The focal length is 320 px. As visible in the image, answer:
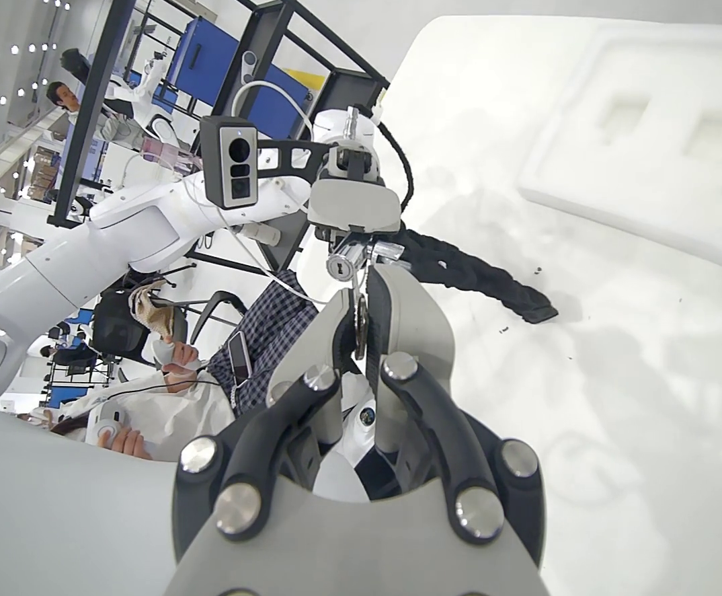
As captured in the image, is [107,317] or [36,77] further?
[36,77]

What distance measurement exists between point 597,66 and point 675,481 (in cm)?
43.0

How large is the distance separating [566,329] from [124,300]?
8.892ft

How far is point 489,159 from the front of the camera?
1.459 ft

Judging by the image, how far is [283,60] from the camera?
260.0 cm

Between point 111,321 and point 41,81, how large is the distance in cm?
517.7

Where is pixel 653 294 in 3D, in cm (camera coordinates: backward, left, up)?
(-29.3, -28.8, 0.3)

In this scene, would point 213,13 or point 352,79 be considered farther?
point 213,13

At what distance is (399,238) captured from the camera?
215mm

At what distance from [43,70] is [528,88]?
716.8 cm

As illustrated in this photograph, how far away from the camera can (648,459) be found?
27.6cm

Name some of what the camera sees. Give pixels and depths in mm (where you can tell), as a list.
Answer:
- key (359, 320): 118 mm
- cable (474, 276)

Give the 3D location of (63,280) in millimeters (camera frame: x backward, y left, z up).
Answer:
(-378, 361, 21)

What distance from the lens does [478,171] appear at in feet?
1.492

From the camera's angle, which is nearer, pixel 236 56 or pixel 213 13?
pixel 236 56

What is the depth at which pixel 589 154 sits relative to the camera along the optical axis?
32.1cm

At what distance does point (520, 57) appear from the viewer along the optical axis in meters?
0.428

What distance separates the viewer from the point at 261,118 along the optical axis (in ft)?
6.493
